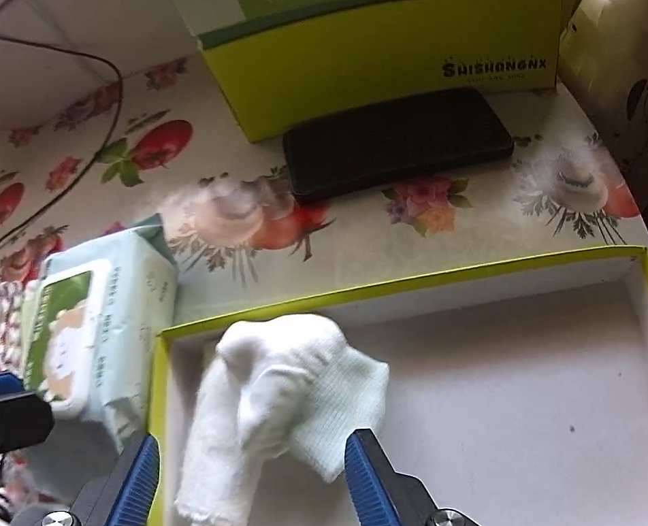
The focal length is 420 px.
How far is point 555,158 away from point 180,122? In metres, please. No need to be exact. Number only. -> 0.33
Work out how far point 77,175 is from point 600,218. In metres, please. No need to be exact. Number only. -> 0.48
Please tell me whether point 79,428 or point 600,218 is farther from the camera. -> point 600,218
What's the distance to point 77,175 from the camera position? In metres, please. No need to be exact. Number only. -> 0.39
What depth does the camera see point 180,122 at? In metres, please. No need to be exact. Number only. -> 0.38
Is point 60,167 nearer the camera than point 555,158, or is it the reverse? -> point 555,158
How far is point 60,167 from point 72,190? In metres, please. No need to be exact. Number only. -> 0.07
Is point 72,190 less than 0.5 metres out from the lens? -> Yes.
